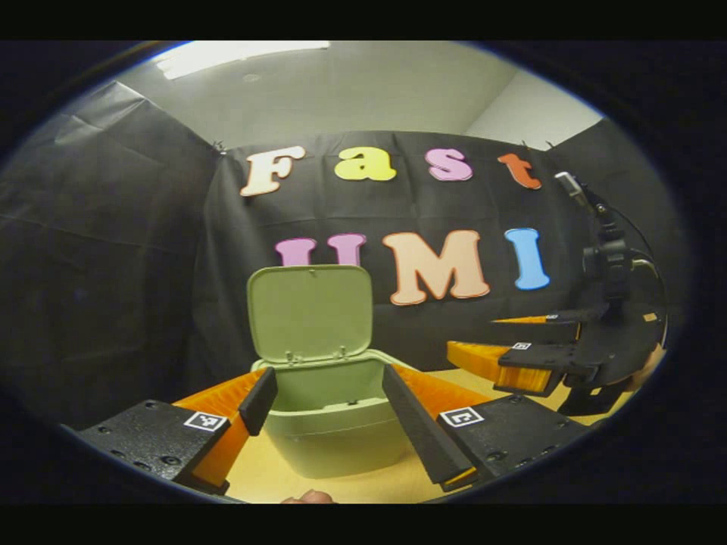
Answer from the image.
Can you tell how far the surface at (287, 398) is from the camera in meters? Format: JSON -> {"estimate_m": 0.335}
depth of the surface at (159, 379)
I need it in meters. Format: JSON -> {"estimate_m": 0.483}
Is it more than 0.4 m from the camera to the surface at (455, 292)? Format: JSON -> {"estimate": true}
Compare the depth of the surface at (358, 355) and the surface at (527, 254); which is closer to the camera? Format: JSON -> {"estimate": "surface at (358, 355)"}
The surface at (287, 398) and the surface at (159, 379): distance in meters? Format: JSON -> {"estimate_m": 0.565}
The surface at (190, 167) and the surface at (378, 143): how much farther off is the second one in meters? Format: JSON -> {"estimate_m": 0.216}
